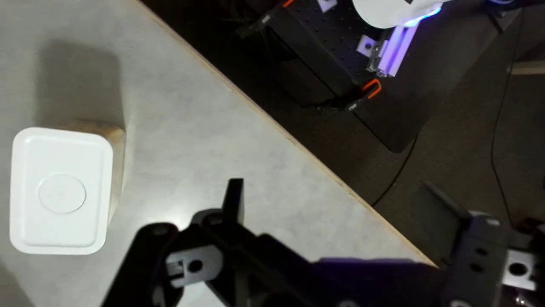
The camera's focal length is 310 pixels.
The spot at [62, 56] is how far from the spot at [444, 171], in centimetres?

roughly 183.8 centimetres

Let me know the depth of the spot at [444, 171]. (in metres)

The spot at [444, 171] sits about 1.768 metres away.

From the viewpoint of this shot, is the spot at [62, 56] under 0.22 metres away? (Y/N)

N

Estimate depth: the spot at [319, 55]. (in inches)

Depth: 24.6 inches.

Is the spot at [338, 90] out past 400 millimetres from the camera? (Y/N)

Y

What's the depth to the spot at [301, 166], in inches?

Depth: 25.2 inches.

